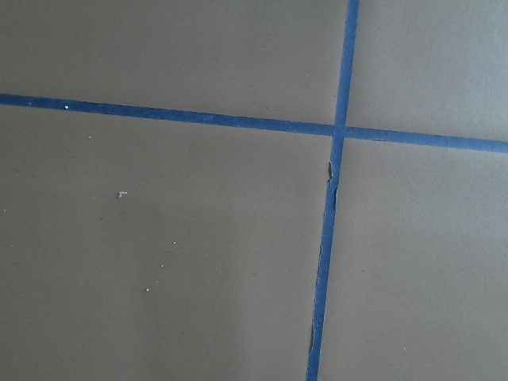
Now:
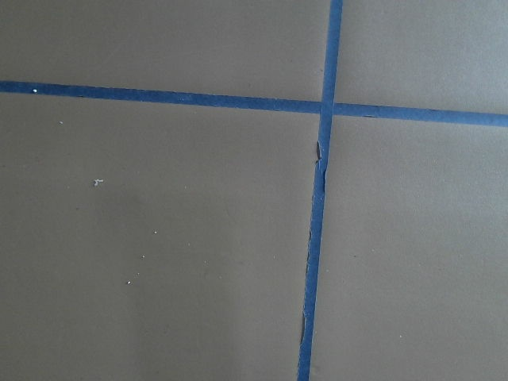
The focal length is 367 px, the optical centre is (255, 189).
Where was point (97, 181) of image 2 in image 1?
[121, 193]
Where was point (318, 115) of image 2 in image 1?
[331, 137]
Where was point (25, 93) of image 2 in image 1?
[57, 109]
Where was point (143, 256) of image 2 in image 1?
[162, 266]
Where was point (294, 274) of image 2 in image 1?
[305, 286]
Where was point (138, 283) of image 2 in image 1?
[156, 291]
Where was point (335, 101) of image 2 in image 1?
[347, 124]
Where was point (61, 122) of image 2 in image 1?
[90, 137]
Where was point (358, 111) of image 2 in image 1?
[368, 135]
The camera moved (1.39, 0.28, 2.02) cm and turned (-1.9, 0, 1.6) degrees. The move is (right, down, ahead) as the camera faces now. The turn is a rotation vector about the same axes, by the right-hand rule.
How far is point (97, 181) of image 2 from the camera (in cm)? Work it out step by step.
In image 1: (121, 193)
Lens distortion: small
Corrected for the turn = (121, 193) rotated by (1.9, 0, -1.6) degrees = (121, 185)
Shift in x = 121 - 97 = 24 px
Pixels from centre = 121 - 255 = -134 px
Depth = (focal length * move right - pixels from centre * move ahead) / shift = (367 * 1.39 - (-134) * 2.02) / 24 = (510.13 - (-270.68)) / 24 = 780.81 / 24 = 32.5 cm
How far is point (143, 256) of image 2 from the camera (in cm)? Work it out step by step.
In image 1: (162, 266)
Lens distortion: small
Corrected for the turn = (162, 266) rotated by (1.9, 0, -1.6) degrees = (165, 256)
Shift in x = 165 - 143 = 22 px
Pixels from centre = 165 - 255 = -90 px
Depth = (focal length * move right - pixels from centre * move ahead) / shift = (367 * 1.39 - (-90) * 2.02) / 22 = (510.13 - (-181.8)) / 22 = 691.93 / 22 = 31.5 cm
